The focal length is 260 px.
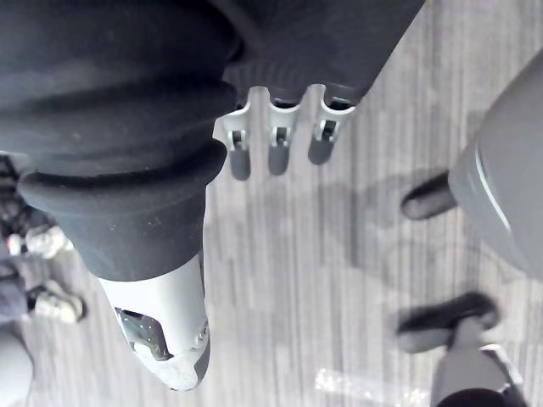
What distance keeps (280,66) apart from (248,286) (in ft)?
2.10

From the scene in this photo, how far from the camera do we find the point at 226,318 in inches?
27.93

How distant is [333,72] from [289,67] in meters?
0.02

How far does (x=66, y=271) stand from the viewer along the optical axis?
0.97 metres

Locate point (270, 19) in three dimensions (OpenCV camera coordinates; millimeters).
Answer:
(2, -51, 66)

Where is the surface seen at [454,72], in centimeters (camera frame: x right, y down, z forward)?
(36.9, -27.5, 48.8)

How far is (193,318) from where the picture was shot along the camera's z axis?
3.49 inches

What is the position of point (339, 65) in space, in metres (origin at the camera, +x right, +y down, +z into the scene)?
(0.027, -0.052, 0.089)

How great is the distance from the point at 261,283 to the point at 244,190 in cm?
24.6

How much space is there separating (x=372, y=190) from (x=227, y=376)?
0.64 meters

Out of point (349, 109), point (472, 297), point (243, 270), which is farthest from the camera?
point (243, 270)

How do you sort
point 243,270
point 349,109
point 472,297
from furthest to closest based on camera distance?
point 243,270 > point 472,297 > point 349,109

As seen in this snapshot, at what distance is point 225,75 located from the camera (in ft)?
0.26

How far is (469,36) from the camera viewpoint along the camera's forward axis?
47.6 centimetres

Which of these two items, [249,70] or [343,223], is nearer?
[249,70]

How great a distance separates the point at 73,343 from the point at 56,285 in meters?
0.24

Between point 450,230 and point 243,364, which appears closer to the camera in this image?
point 450,230

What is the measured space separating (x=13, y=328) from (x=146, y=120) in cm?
168.0

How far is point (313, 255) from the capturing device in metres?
0.61

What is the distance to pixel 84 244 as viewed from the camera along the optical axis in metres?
0.06

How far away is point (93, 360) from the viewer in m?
0.95

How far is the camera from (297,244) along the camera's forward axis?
619 millimetres
